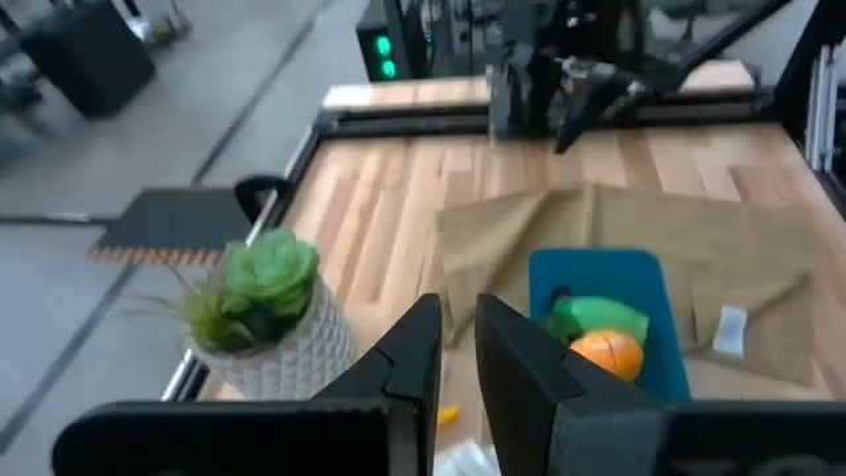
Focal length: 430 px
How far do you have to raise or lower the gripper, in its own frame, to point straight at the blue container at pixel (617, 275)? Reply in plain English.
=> Move 13.1 centimeters down.
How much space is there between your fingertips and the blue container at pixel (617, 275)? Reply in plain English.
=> Distance is 39.0 centimeters.
